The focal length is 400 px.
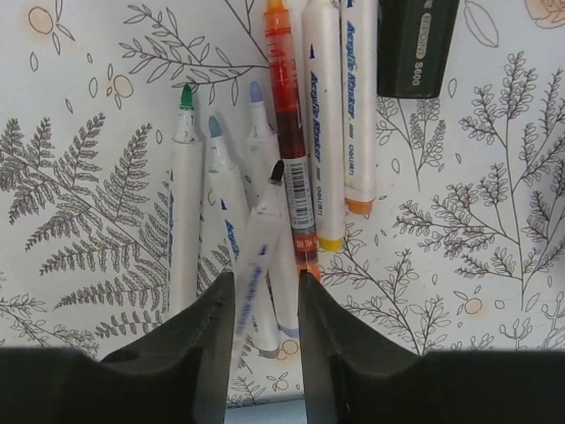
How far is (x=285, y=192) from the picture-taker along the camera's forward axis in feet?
0.53

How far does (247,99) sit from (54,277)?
11.5 centimetres

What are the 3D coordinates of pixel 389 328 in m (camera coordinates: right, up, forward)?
(0.053, -0.058, 0.199)

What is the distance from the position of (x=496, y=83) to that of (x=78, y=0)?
0.525ft

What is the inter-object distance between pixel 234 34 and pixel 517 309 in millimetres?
187

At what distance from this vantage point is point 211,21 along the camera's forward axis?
0.478 feet

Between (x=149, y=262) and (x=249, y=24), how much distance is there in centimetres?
10.5

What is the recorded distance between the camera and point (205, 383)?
0.248 ft

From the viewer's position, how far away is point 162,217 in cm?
16.9

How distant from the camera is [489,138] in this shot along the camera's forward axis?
17.1 centimetres

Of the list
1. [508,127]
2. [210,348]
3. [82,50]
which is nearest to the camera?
[210,348]

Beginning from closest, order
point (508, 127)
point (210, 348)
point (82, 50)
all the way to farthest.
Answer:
point (210, 348) < point (82, 50) < point (508, 127)

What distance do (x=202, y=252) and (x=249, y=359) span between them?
63 millimetres

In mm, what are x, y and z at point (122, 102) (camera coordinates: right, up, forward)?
(-61, 42, 152)

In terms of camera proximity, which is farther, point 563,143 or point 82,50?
point 563,143

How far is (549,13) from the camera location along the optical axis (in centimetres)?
15.7

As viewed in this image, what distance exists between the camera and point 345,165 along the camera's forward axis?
0.528 ft

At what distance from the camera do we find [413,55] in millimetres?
145

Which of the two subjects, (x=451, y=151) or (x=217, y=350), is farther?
(x=451, y=151)

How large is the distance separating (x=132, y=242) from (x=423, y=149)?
0.426ft

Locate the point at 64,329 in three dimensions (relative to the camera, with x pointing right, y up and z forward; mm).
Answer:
(-103, -55, 182)

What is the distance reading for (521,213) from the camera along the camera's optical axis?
0.18 meters

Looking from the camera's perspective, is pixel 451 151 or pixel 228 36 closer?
pixel 228 36
